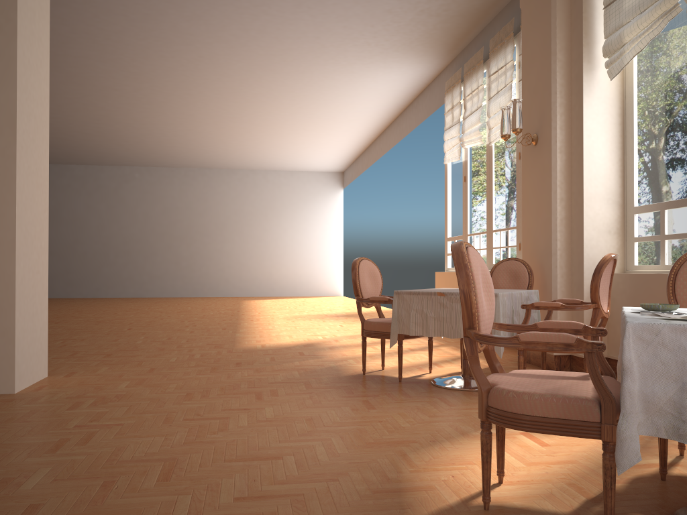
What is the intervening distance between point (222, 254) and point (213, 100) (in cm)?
805

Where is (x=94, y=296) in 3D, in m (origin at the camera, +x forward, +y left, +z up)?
(17.92, 7.51, -0.94)

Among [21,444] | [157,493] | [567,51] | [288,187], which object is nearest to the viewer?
[157,493]

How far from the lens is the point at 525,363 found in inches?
193

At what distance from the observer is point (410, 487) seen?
2.24 meters

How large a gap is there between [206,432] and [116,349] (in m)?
3.61

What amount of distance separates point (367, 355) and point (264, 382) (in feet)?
5.25

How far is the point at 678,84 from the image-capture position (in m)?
4.15

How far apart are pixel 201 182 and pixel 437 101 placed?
34.8ft

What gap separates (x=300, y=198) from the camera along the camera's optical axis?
62.2 feet

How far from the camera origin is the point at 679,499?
83.6 inches

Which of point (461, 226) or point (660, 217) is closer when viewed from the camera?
point (660, 217)

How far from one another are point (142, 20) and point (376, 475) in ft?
23.1

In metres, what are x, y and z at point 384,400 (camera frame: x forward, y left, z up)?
(3.74, -0.26, -0.86)

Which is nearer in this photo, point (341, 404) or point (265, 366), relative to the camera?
point (341, 404)

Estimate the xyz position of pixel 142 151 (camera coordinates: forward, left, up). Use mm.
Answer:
(15925, 5379, 3022)

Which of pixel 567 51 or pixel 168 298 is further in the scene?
pixel 168 298

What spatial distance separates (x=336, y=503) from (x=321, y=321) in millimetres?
7507

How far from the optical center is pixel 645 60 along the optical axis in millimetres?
4488

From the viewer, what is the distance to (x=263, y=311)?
39.2ft

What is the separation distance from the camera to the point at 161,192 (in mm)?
18269

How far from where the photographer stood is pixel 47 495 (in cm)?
216

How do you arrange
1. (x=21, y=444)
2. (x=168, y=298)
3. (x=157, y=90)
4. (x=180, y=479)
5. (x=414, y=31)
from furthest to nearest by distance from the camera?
(x=168, y=298)
(x=157, y=90)
(x=414, y=31)
(x=21, y=444)
(x=180, y=479)
